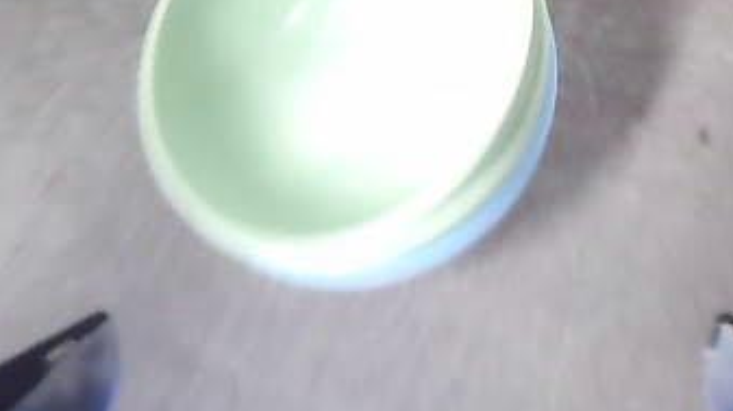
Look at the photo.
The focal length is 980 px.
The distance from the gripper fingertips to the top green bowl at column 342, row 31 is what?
10.4 in
